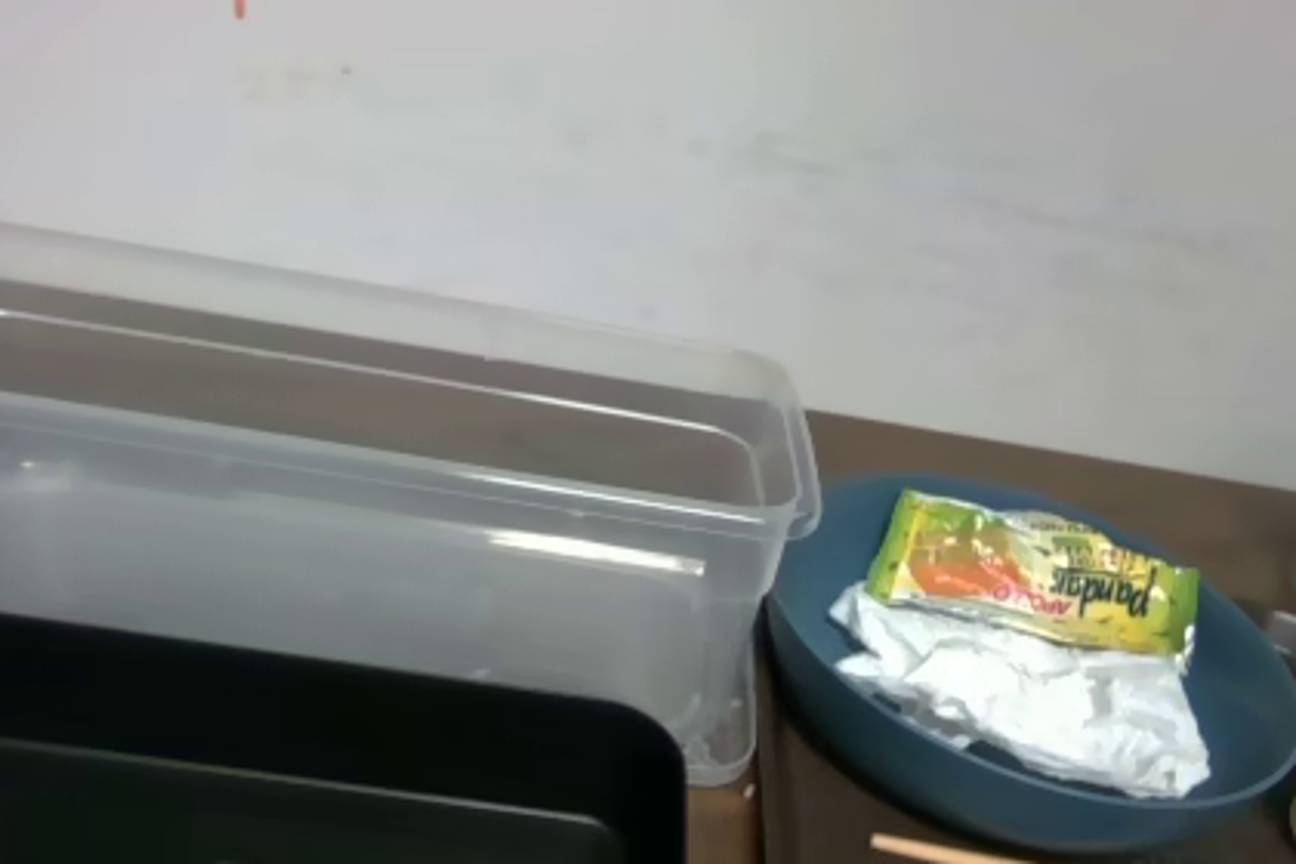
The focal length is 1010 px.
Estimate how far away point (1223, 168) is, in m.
0.565
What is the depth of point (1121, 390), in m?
0.634
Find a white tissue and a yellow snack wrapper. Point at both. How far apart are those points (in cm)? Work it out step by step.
White tissue: at (1084, 708), depth ~ 37.3 cm
Yellow snack wrapper: at (1013, 569), depth ~ 43.9 cm
Difference in the image plane ~ 5.1 cm
Depth difference = 43.9 - 37.3 = 6.6 cm
Total distance = sqrt(difference in the image plane**2 + depth difference**2) = sqrt(5.1**2 + 6.6**2) = 8.3 cm
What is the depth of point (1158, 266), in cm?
59.4
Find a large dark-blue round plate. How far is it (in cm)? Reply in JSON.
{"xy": [967, 788], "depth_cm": 31.3}
